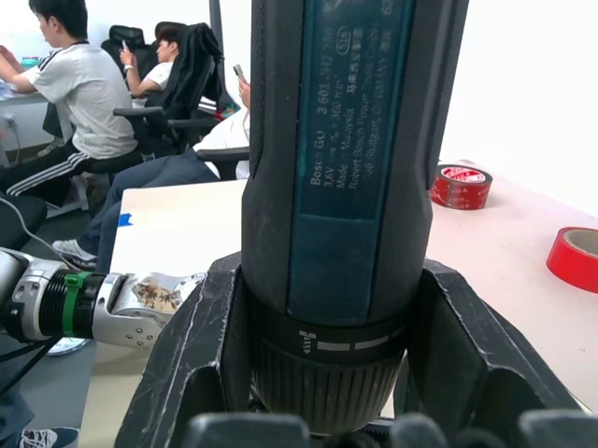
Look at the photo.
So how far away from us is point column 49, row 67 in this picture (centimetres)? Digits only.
160.2
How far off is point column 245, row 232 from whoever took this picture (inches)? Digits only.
2.7
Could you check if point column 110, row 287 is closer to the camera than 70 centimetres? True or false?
true
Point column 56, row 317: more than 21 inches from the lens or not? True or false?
false
